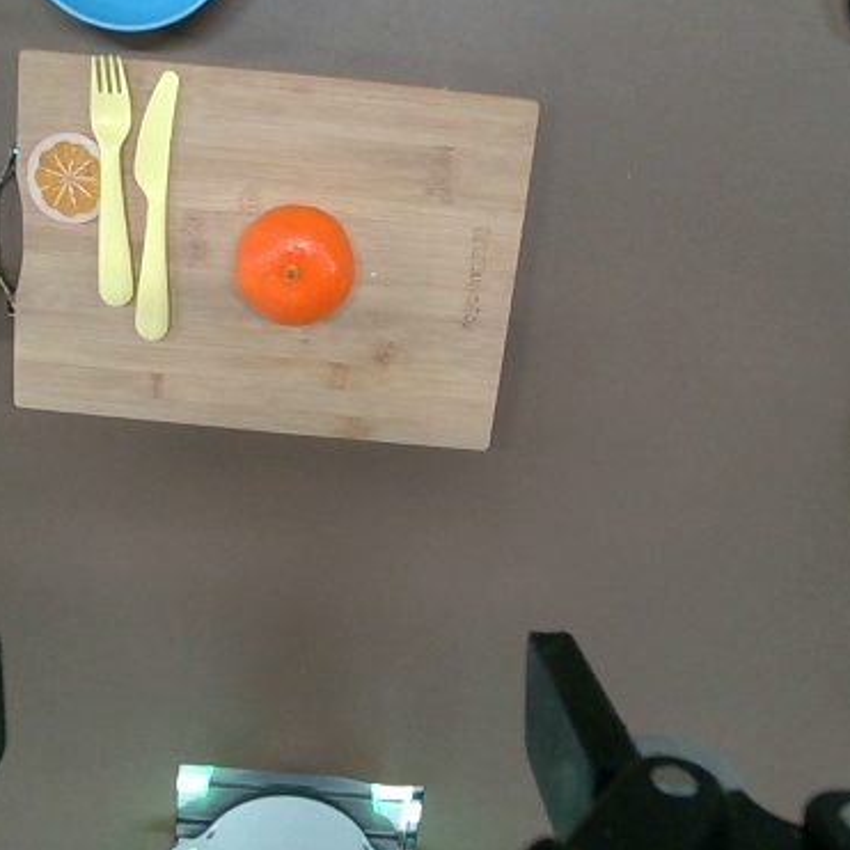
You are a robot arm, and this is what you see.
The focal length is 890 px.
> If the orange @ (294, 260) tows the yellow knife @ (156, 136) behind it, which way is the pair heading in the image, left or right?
right
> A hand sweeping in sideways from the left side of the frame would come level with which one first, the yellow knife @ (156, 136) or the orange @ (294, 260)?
the yellow knife
